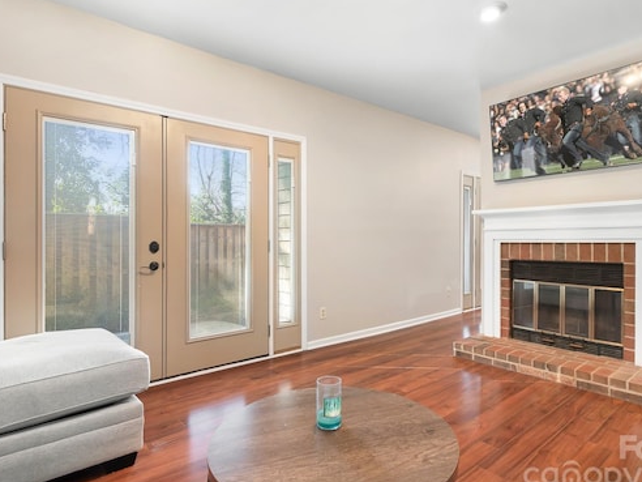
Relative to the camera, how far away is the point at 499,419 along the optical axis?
2391 mm

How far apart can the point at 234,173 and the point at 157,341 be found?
1496 mm

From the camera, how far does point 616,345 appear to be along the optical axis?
10.2 feet

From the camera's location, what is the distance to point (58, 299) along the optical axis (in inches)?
106

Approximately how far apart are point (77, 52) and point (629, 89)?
13.0 ft

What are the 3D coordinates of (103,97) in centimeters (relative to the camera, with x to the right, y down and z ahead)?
(-151, -100, 279)

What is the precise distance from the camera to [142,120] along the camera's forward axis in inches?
117

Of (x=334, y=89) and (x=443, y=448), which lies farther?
(x=334, y=89)

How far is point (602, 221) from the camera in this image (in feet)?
10.0

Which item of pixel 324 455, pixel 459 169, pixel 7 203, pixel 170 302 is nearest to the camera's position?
pixel 324 455

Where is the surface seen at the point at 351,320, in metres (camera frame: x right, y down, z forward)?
(0.34, 0.87, 4.34)

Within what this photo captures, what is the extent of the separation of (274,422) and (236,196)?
7.70 feet

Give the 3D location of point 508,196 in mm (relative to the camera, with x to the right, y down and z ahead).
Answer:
(1834, -436, 3778)

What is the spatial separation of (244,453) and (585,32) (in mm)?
3485

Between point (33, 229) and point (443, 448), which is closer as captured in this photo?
point (443, 448)

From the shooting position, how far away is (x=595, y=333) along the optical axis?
321 cm

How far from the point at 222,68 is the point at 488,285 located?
125 inches

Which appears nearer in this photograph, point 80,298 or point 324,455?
point 324,455

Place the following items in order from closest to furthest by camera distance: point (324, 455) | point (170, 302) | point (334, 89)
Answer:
point (324, 455) < point (170, 302) < point (334, 89)

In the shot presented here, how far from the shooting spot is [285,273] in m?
3.85

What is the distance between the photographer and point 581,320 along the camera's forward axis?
10.8ft

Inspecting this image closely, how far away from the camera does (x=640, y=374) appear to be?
2.74m

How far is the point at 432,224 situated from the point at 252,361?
300 centimetres
